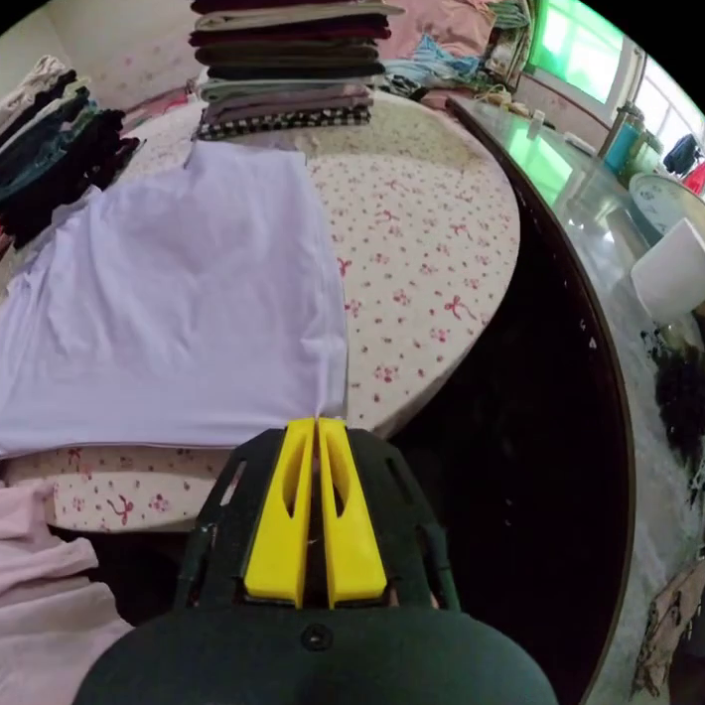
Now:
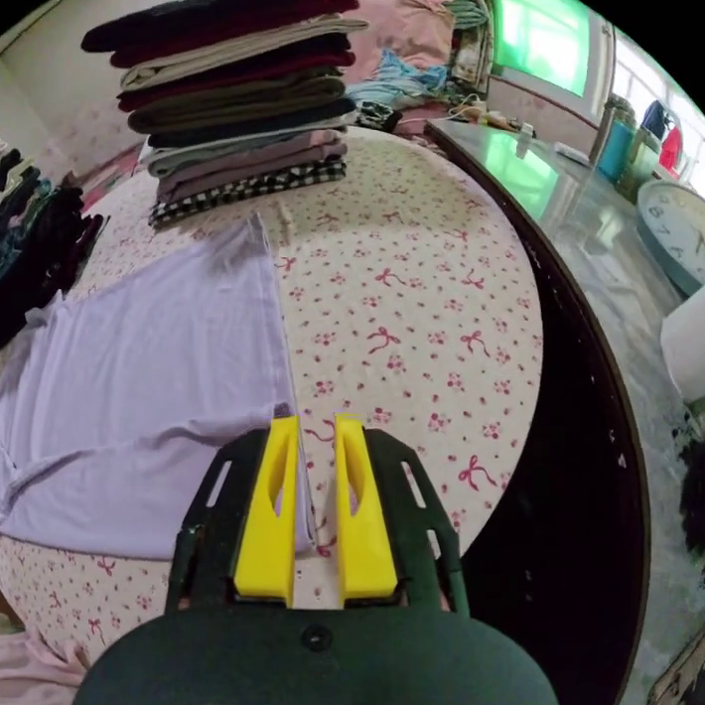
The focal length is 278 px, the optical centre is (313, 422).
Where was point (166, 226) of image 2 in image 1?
[206, 143]
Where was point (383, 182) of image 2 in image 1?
[400, 131]
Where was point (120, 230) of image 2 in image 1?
[159, 148]
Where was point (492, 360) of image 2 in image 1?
[474, 243]
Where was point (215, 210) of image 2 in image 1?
[253, 135]
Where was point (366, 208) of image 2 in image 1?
[384, 144]
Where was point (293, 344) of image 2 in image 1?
[313, 213]
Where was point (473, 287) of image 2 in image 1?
[463, 201]
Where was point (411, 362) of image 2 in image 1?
[407, 232]
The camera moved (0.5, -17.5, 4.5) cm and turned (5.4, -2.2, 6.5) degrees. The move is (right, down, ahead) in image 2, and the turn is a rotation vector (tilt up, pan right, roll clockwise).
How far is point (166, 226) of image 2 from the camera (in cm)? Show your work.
Match in image 1: (206, 143)
Lens distortion: too large to triangulate
Estimated depth ≈ 48.0 cm
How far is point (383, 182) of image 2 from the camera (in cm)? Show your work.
Match in image 1: (400, 131)
Lens distortion: too large to triangulate
Estimated depth ≈ 41.4 cm
